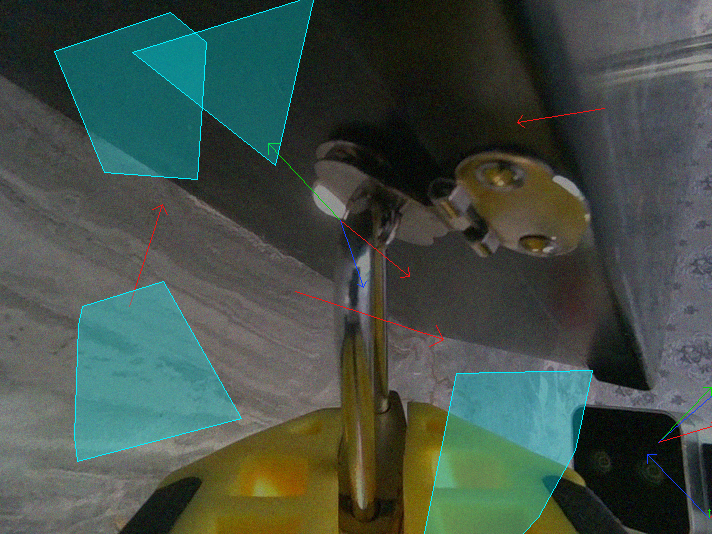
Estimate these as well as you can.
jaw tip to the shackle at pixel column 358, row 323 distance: 4.7 cm
